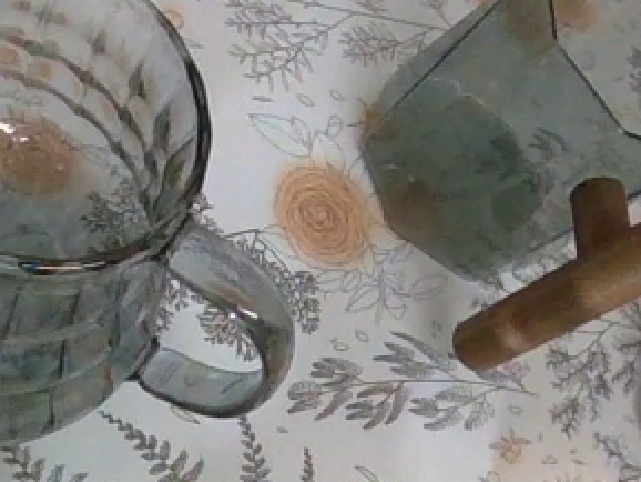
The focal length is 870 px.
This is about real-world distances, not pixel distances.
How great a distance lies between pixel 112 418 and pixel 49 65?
0.10 m

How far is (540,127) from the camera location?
27.8 centimetres

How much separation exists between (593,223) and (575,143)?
0.03 meters

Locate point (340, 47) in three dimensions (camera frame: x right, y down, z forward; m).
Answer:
(0.007, -0.076, 0.359)

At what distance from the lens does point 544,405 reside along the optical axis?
33.7 cm

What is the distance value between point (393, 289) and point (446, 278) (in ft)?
0.09

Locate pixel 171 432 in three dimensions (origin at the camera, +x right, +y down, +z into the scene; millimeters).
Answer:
(-45, 58, 256)

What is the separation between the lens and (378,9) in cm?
37.8

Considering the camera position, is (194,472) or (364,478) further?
(364,478)

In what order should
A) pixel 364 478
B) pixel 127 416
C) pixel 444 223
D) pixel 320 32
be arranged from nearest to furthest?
pixel 127 416 < pixel 364 478 < pixel 444 223 < pixel 320 32

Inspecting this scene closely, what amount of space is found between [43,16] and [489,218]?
0.17 metres

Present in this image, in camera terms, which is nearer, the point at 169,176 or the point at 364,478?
the point at 169,176

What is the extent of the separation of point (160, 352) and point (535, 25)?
147 mm

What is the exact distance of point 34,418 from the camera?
0.21 meters

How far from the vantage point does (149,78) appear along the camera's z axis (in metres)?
0.20

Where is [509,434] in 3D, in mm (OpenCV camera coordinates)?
(70, 72, 322)

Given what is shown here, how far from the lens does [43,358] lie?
19.4 cm

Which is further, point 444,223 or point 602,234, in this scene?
point 444,223

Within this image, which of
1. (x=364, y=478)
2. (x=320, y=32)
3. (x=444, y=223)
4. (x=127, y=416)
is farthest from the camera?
(x=320, y=32)

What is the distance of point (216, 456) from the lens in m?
0.26

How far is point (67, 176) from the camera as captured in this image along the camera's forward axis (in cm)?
27.1

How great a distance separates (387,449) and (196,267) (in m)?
0.13

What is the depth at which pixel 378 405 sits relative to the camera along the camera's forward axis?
297 mm
